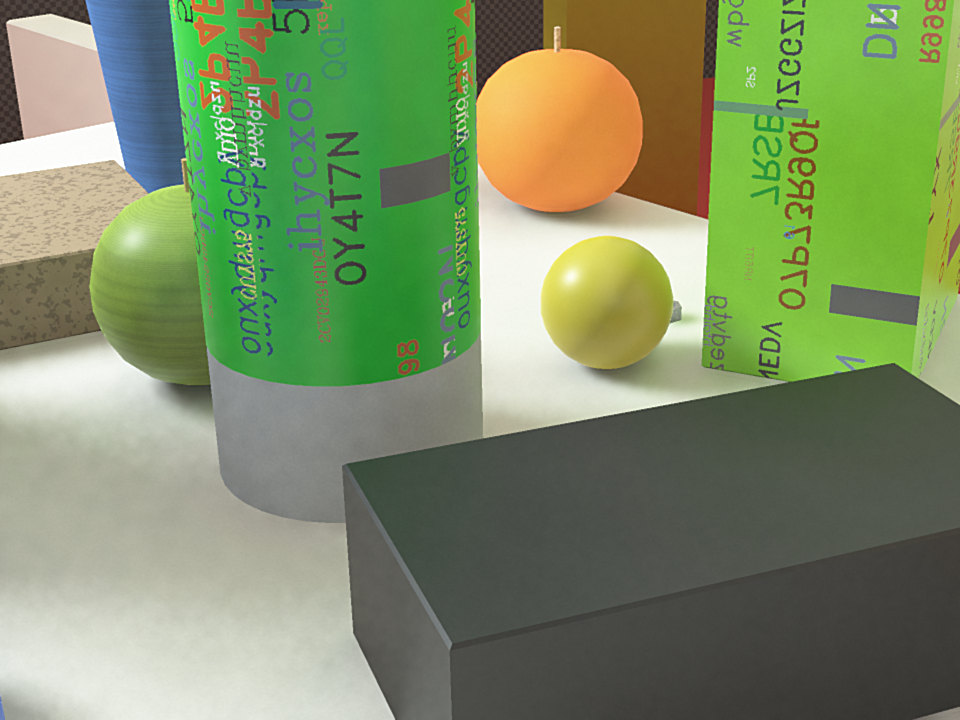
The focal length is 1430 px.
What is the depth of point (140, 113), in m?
0.597
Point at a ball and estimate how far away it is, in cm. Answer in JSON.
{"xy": [606, 302], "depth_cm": 43.8}
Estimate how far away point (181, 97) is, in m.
0.356
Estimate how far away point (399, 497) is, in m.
0.298
